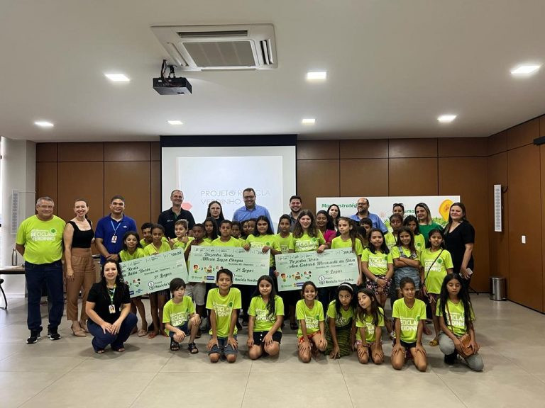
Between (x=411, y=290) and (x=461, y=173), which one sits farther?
(x=461, y=173)

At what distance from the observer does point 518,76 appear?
4473mm

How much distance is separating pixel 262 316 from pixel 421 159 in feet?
17.8

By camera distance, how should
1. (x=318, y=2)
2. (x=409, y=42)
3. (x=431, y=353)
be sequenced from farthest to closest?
(x=431, y=353) → (x=409, y=42) → (x=318, y=2)

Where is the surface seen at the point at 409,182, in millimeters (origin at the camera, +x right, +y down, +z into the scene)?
(2738, -432, 8180)

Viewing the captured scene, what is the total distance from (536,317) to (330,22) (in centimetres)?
531

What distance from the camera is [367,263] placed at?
459 cm

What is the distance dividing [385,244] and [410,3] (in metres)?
2.61

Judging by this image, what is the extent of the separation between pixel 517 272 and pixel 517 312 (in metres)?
0.94

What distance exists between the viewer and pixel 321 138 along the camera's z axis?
8.12 m

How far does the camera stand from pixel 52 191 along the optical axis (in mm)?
8547

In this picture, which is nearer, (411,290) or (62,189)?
(411,290)

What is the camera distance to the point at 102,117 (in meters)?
6.38

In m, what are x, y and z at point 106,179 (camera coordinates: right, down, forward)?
(-3.44, -0.51, 8.51)

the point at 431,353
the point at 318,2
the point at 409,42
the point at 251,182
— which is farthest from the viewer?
the point at 251,182

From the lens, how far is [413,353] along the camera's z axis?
151 inches

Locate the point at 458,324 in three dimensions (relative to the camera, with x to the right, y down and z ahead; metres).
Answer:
(1.78, 1.16, 3.93)

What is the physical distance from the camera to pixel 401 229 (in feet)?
15.9

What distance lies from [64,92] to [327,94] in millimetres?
3231

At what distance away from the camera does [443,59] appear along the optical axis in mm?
3986

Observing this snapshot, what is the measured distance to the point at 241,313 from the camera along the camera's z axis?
5867 mm

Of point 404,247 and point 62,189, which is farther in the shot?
point 62,189

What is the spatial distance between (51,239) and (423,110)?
17.1 feet
